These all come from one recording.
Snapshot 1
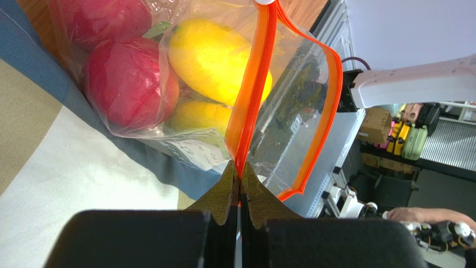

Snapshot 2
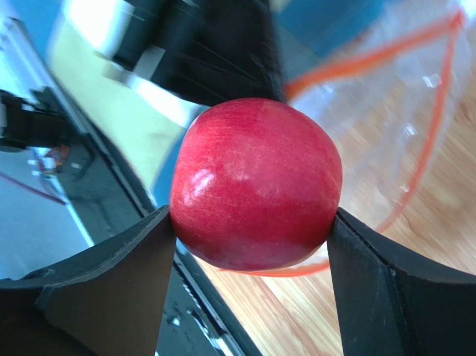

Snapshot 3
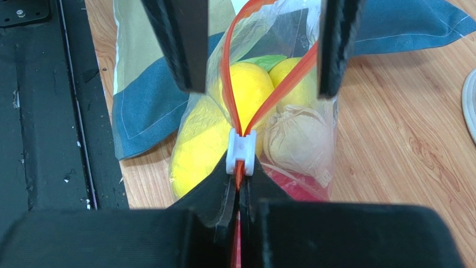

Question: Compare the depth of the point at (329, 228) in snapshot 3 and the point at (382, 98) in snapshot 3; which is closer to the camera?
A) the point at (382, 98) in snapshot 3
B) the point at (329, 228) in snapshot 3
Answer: B) the point at (329, 228) in snapshot 3

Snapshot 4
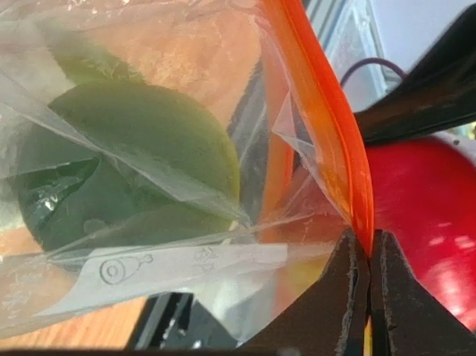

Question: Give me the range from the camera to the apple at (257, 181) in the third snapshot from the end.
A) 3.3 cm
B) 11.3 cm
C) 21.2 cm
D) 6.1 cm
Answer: B) 11.3 cm

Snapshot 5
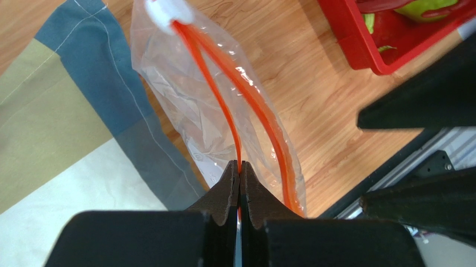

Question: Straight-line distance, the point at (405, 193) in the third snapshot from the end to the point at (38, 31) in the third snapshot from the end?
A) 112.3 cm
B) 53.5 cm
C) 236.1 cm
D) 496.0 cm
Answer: B) 53.5 cm

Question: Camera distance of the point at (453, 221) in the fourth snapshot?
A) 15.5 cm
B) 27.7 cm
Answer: A) 15.5 cm

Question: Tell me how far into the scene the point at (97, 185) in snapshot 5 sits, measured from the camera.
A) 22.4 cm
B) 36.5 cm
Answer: A) 22.4 cm

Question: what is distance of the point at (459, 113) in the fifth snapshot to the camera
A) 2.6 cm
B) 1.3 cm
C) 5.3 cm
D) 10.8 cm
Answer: D) 10.8 cm

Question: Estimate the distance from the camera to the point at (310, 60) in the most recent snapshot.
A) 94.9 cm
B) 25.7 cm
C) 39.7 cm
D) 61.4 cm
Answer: C) 39.7 cm

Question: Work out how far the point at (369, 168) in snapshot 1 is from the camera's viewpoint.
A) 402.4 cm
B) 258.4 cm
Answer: A) 402.4 cm

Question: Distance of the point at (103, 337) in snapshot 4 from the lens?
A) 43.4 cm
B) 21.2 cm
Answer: A) 43.4 cm

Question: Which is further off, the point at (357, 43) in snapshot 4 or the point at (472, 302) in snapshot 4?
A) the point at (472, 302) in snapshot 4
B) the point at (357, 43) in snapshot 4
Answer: B) the point at (357, 43) in snapshot 4

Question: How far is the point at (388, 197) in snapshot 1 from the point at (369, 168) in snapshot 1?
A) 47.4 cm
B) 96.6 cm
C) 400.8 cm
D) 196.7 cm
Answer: B) 96.6 cm

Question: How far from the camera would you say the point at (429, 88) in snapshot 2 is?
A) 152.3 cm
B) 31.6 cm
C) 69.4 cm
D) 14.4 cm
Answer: B) 31.6 cm

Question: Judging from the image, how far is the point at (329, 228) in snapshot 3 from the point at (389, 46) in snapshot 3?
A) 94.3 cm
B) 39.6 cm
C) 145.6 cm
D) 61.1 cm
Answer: B) 39.6 cm

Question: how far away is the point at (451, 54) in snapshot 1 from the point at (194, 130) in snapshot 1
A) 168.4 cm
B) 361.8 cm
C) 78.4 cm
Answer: C) 78.4 cm

